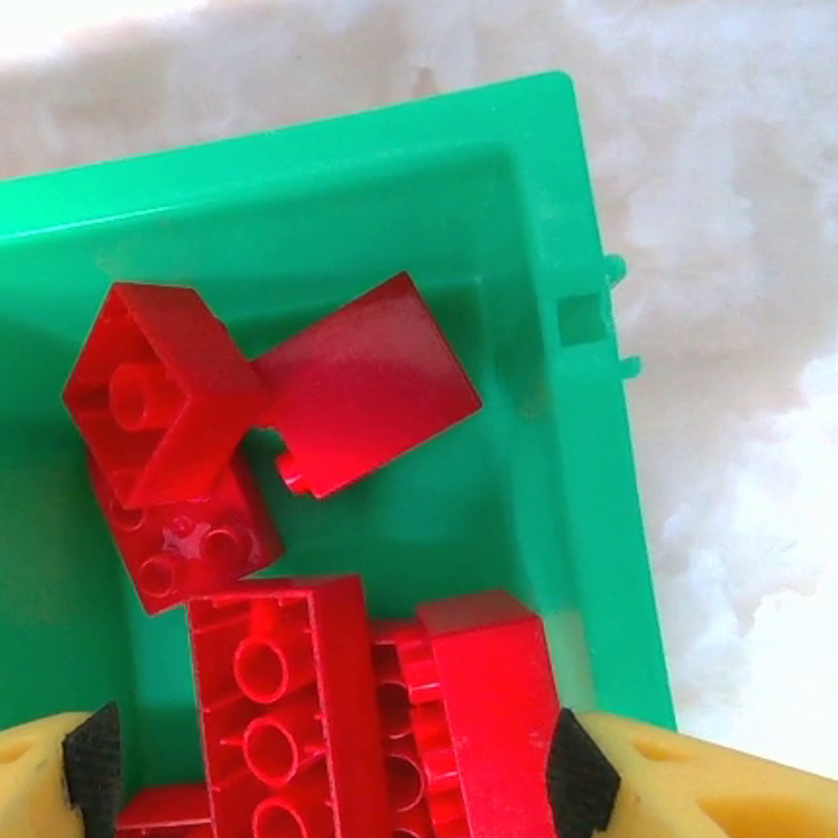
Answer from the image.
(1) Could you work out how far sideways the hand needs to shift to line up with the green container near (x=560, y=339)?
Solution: That's 3.2 centimetres to the right.
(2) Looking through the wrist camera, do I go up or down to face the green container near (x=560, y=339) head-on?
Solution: In the picture, up.
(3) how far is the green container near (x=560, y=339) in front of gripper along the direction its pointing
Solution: 3.4 centimetres along the approach axis.
